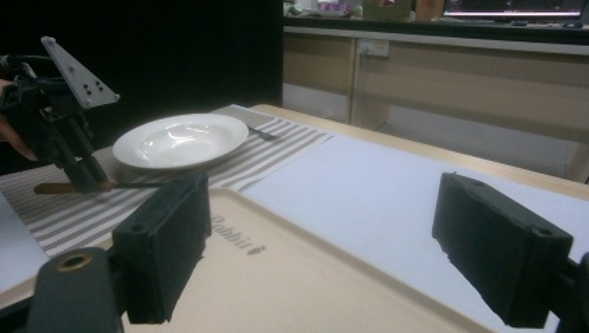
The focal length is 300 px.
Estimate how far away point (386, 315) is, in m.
0.246
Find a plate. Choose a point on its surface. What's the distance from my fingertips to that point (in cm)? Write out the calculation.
Where the fingertips would meet: at (317, 183), depth ≈ 11.2 cm
Plate: at (181, 139), depth ≈ 54.2 cm
Ahead = object depth - fingertip depth = 54.2 - 11.2 = 43.0 cm
Right of the fingertips ≈ -21.1 cm
Down from the fingertips ≈ -5.5 cm
Distance = √(ahead² + right² + down²) = √(43.0² + (-21.1)² + (-5.5)²) = 48.2 cm
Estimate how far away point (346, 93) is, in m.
1.391
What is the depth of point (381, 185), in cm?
43.2
